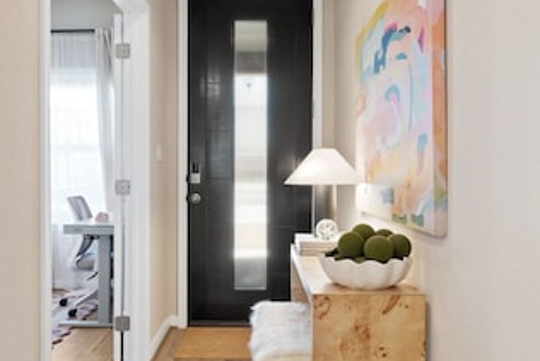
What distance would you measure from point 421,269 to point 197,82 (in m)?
2.58

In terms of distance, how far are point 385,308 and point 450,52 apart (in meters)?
0.76

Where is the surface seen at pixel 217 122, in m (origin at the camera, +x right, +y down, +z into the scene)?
(-0.38, -0.43, 3.96)

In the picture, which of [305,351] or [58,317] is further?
[58,317]

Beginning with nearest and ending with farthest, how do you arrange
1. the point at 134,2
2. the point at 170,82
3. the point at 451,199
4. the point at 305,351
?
the point at 451,199 → the point at 305,351 → the point at 134,2 → the point at 170,82

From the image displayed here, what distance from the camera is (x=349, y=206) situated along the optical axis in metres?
3.17

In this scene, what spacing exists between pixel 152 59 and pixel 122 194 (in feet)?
2.88

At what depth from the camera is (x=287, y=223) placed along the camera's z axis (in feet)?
13.1

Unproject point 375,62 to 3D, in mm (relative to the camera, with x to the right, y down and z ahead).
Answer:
(444, -503, 2331)

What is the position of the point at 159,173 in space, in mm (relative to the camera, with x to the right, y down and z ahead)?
(-741, -48, 3636)

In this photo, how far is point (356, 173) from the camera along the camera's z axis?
8.92ft

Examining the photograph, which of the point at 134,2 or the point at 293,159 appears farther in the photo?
the point at 293,159

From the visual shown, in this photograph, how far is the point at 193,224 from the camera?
396cm

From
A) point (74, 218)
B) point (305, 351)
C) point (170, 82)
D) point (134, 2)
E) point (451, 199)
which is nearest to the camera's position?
point (451, 199)

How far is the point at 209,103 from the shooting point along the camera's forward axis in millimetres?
3949

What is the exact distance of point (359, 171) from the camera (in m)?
2.79

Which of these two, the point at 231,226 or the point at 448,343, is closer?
the point at 448,343

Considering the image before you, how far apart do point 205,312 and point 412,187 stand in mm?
2592

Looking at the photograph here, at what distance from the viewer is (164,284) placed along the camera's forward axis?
3.79 metres

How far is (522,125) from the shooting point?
1118 millimetres

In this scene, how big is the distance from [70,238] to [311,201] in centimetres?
270

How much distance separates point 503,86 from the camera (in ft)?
3.94

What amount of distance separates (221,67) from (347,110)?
1123mm
